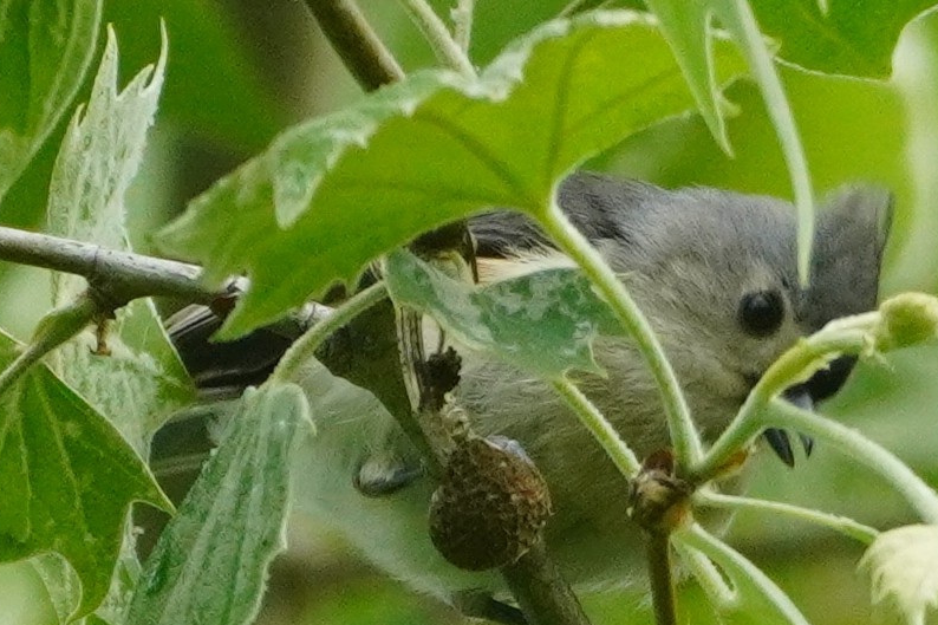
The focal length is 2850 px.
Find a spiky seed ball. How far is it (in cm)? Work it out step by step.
Pixel: (488, 506)
Edges: (468, 570), (508, 440)
Size in the image = sqrt((508 - 468)^2 + (570 - 440)^2) = 136 px
Actual size ≈ 2.3 cm
Depth = focal length * actual size / size in the image = 2850 * 2.3 / 136 = 48.2 cm
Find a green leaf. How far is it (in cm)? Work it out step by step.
Pixel: (429, 157)
Edges: (178, 252), (669, 52)
Size in the image = sqrt((669 - 178)^2 + (252 - 52)^2) = 530 px
Actual size ≈ 7.5 cm
Depth = focal length * actual size / size in the image = 2850 * 7.5 / 530 = 40.3 cm
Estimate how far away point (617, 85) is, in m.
0.405
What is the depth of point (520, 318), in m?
0.432
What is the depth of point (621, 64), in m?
0.402
